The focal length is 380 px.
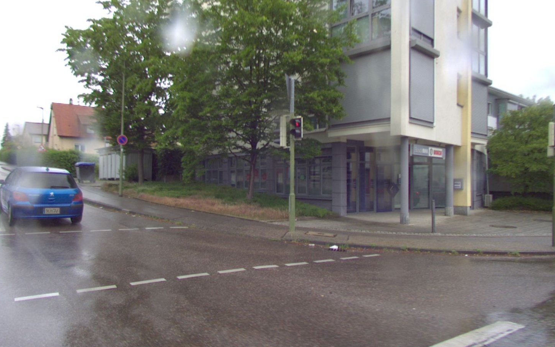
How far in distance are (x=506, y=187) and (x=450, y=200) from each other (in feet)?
28.8

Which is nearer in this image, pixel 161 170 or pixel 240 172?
pixel 240 172

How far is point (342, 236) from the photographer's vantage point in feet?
32.7

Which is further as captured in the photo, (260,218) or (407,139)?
(407,139)

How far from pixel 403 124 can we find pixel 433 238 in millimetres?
4132

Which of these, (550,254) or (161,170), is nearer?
(550,254)

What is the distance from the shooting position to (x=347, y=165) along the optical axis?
15429 millimetres

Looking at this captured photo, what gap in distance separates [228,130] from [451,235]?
295 inches

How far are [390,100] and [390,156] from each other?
24.3ft

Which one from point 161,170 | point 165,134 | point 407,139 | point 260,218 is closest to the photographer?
point 260,218

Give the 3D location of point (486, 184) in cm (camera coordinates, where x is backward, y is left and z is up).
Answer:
(-2350, -1223, -65)

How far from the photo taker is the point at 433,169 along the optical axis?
18721 millimetres

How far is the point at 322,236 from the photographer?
994cm

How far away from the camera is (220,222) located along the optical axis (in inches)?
457

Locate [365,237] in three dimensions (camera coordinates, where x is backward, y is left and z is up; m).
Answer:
(-9.98, -2.23, -1.60)

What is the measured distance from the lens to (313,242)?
940cm

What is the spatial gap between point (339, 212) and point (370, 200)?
8.79 ft

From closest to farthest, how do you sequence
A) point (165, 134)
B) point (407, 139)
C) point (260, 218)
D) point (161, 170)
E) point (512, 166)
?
point (260, 218)
point (407, 139)
point (165, 134)
point (512, 166)
point (161, 170)

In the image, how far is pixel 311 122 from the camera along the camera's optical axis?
11.8m

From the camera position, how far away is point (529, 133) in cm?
1946

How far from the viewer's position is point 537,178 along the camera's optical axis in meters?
21.6

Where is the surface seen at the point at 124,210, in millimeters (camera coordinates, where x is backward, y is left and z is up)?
(-12813, 5273, -1241)

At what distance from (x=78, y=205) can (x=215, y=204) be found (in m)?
5.50
